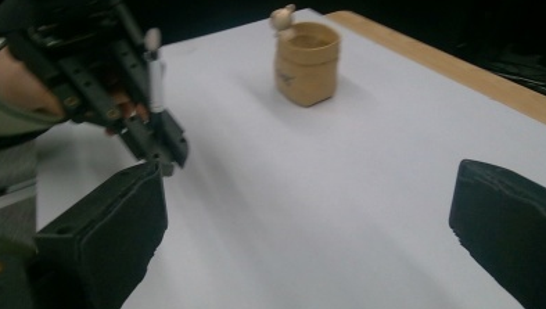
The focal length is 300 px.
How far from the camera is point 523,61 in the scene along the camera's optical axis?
1654 mm

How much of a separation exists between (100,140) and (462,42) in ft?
5.481

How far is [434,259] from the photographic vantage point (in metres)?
0.228

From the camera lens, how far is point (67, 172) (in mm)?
312

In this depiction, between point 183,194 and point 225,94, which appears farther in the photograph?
point 225,94

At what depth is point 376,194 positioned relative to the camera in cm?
27.4

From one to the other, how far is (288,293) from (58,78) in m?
0.202

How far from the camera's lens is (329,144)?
0.324 m

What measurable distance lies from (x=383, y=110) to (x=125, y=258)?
34.6 cm

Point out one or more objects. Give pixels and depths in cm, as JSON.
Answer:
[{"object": "small tan wooden cup", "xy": [306, 63], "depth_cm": 33.1}]

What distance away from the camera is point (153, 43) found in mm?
203

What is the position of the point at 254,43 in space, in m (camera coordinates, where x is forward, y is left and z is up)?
(0.507, 0.031, 0.187)

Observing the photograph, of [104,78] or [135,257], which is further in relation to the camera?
[104,78]

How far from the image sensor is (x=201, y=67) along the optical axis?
45.6 cm

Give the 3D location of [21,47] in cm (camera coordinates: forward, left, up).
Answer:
(17.2, 14.3, 6.1)

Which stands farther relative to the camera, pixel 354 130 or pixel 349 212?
pixel 354 130

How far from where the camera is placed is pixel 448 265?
0.224 metres

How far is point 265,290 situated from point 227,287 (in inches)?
1.08
